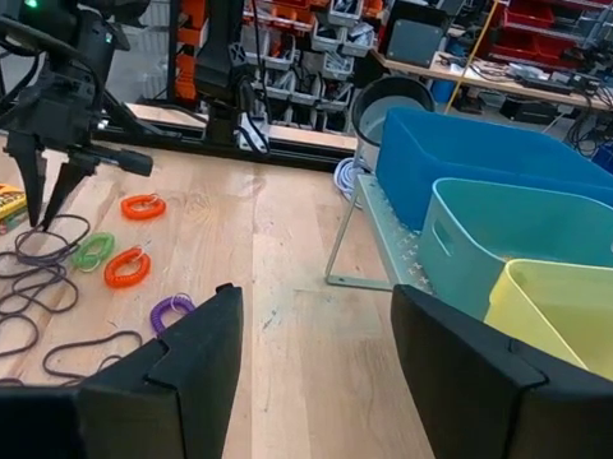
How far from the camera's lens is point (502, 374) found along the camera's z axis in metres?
0.064

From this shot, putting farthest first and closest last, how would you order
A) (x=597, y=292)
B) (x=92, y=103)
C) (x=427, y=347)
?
(x=92, y=103)
(x=597, y=292)
(x=427, y=347)

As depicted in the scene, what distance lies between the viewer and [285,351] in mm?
396

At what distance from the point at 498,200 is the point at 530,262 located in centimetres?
11.1

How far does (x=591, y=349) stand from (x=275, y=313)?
26.8 cm

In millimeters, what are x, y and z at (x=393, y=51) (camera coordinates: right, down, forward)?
(436, -901, 2117)

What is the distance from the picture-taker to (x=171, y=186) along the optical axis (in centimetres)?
59.0

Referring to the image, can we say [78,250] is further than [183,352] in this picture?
Yes

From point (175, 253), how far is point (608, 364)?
405 millimetres

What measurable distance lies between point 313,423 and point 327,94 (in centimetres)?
215.1

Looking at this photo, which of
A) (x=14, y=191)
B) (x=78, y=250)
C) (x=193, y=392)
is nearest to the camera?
(x=193, y=392)

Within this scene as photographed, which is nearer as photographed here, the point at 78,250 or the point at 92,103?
the point at 92,103

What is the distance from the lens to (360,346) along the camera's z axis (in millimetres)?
421

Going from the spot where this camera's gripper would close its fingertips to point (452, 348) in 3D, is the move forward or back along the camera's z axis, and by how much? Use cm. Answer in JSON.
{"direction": "back", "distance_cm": 3.2}

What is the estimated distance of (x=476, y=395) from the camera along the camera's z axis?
0.070m

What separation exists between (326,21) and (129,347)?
2079 mm

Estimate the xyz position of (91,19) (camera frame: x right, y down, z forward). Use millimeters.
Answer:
(-201, -196, 368)

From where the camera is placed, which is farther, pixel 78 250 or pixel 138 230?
pixel 138 230

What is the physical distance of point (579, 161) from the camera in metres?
0.403

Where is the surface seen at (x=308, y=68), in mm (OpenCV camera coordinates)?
(5, -876, 2240)

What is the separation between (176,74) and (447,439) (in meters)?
2.850

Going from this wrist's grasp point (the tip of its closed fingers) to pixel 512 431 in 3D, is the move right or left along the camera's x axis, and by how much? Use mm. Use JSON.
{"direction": "right", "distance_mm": 28}

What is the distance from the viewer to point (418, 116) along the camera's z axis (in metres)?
0.410

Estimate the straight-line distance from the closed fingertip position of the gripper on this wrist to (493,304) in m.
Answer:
0.148

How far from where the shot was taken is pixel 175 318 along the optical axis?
0.394 metres

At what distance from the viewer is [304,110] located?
2314mm

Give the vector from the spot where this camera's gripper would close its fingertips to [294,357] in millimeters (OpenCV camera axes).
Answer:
(-15, 103, 281)
